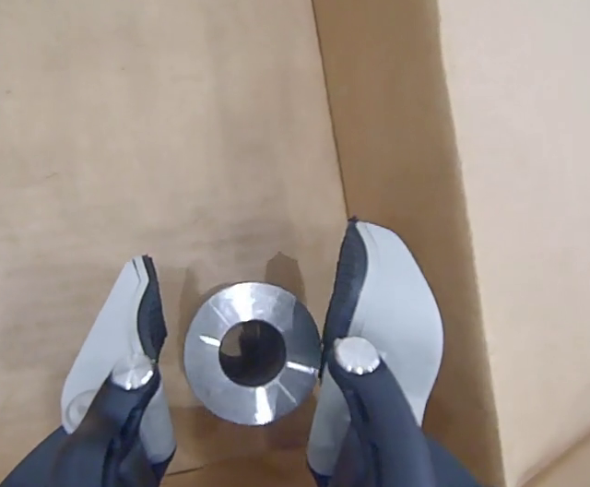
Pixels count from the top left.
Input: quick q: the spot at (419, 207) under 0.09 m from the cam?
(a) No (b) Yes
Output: (a) No
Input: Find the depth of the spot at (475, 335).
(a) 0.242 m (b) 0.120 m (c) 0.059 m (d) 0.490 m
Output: (b) 0.120 m
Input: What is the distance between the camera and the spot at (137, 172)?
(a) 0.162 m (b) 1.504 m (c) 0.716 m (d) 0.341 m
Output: (a) 0.162 m
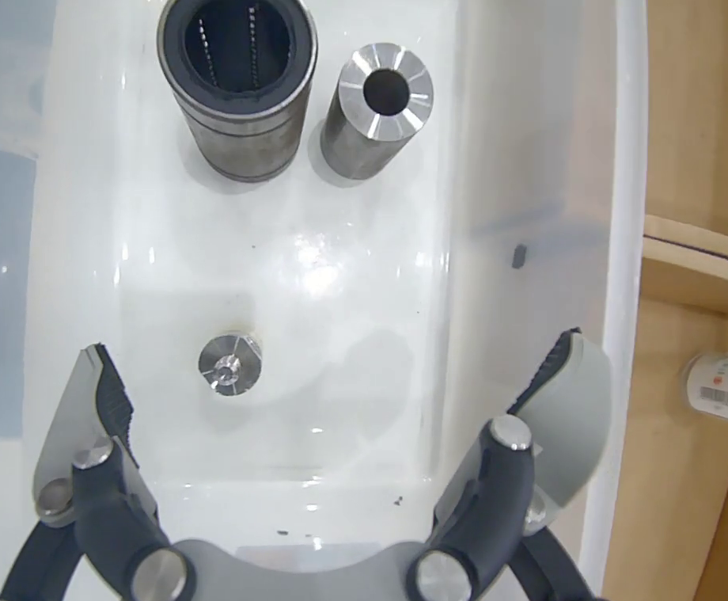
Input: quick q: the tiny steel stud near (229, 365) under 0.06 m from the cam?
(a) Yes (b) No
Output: (b) No
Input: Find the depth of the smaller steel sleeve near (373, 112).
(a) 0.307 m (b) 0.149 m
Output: (b) 0.149 m
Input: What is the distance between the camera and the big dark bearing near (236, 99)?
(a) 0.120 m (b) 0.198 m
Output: (a) 0.120 m
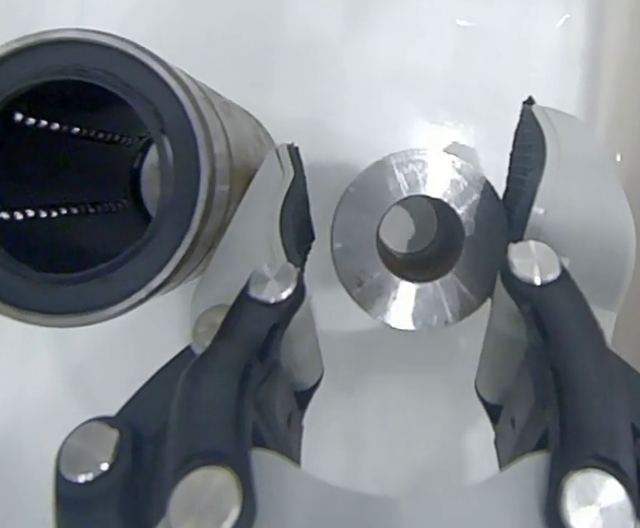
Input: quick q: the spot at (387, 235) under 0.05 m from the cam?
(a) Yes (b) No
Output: (b) No
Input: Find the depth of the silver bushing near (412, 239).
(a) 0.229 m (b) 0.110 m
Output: (b) 0.110 m
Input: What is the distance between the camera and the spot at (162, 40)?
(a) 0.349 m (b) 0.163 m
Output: (b) 0.163 m
